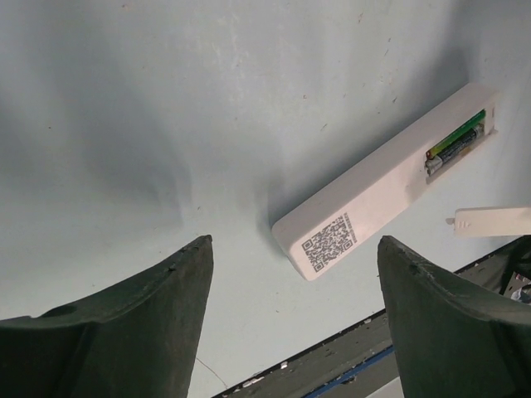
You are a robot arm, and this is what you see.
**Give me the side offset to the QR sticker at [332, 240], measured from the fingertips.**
1.8cm right

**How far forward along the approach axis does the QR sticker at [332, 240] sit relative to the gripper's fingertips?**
2.0cm

